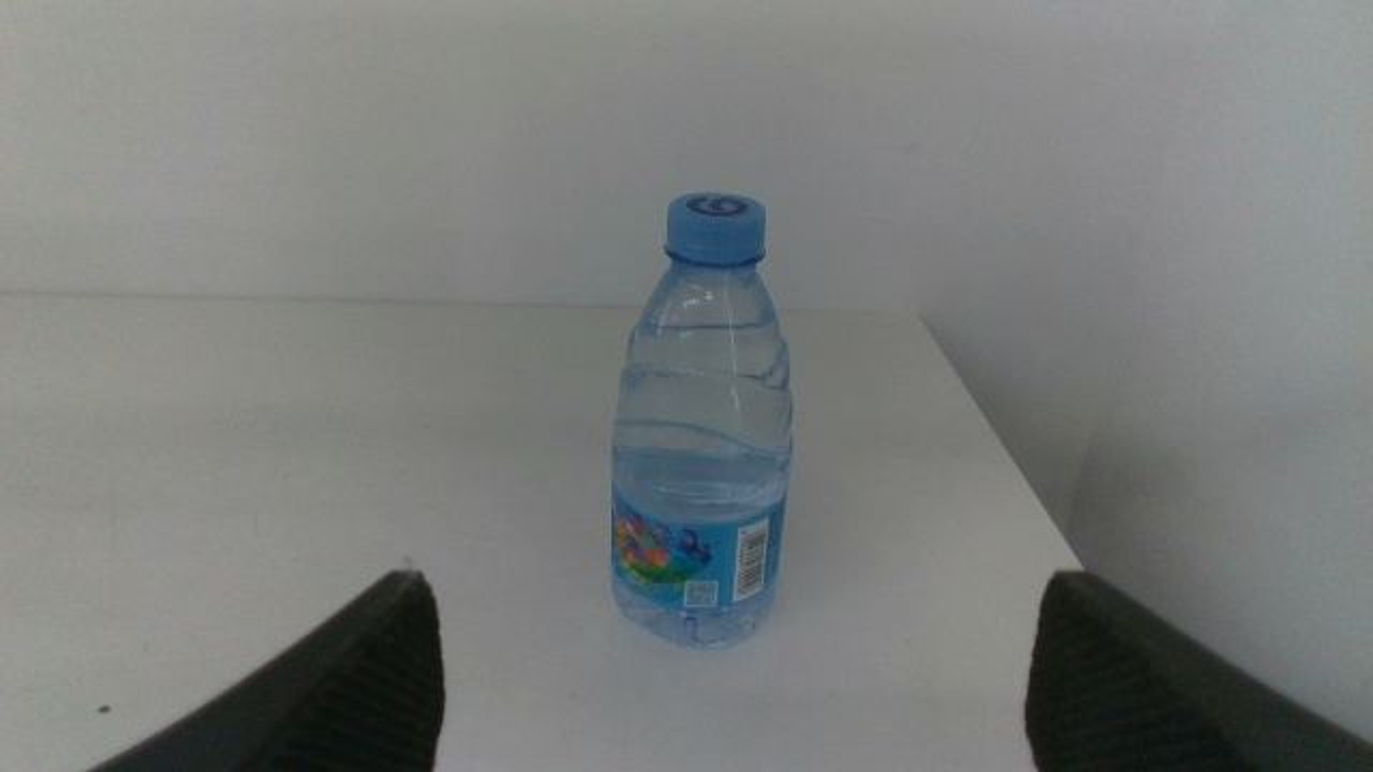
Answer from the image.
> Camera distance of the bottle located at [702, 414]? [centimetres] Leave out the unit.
32
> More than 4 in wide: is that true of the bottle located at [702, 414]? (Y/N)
N.
